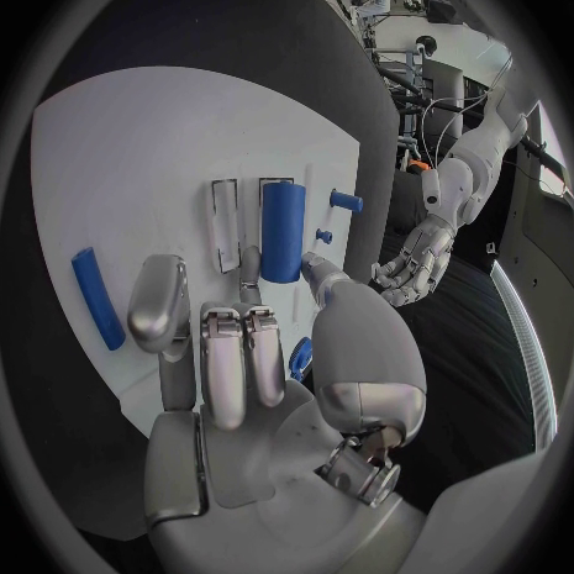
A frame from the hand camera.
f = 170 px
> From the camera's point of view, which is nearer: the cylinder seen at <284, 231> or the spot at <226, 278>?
The cylinder seen at <284, 231>.
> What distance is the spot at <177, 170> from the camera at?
About 8.3 cm.
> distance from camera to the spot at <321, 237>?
About 20.9 cm.
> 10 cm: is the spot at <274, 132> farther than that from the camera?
Yep.
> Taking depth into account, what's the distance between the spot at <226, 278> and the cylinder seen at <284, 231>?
About 6.1 cm.
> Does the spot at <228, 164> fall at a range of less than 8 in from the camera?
Yep.
